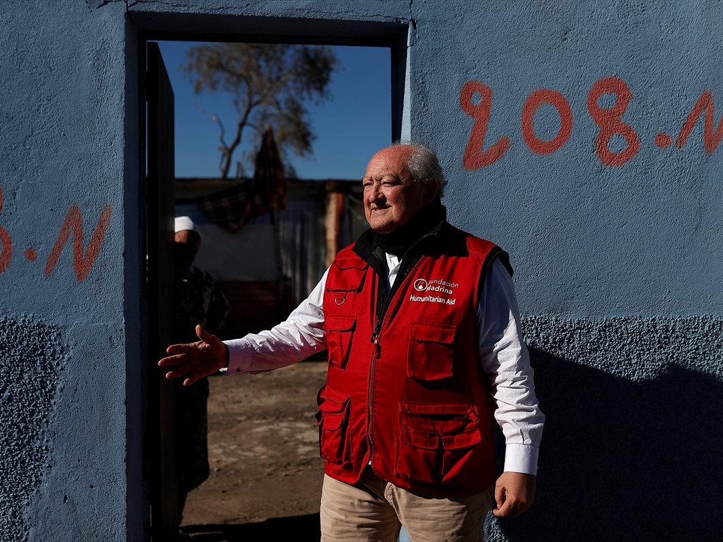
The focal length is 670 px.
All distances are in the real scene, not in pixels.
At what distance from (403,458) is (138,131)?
174cm

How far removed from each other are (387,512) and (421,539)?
0.17 m

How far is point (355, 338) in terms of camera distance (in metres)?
2.20

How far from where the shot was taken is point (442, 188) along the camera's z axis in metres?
2.32

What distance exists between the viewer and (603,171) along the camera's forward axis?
2898 mm

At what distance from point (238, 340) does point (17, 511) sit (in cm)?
115

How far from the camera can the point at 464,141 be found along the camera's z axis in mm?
2809

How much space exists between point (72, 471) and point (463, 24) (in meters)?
2.41

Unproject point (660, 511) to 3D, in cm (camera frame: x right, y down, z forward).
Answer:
(133, 107, 296)

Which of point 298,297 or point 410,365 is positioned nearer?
point 410,365

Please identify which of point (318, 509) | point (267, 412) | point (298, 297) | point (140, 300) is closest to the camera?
point (140, 300)

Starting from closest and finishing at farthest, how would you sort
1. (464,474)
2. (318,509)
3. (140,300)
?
(464,474) < (140,300) < (318,509)

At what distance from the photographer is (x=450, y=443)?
204 cm

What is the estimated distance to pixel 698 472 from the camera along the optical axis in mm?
2974

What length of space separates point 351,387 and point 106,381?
1060 millimetres

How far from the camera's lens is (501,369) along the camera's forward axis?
2.07m

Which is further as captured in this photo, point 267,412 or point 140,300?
point 267,412

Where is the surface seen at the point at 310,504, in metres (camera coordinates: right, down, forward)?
(-0.35, 1.58, 4.54)

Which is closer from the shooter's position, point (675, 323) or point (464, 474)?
point (464, 474)

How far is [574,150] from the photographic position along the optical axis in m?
2.88

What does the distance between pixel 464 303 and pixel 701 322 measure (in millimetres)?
1492

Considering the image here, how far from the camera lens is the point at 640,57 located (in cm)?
292

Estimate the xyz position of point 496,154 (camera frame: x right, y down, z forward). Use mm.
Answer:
(572, -495, 2831)
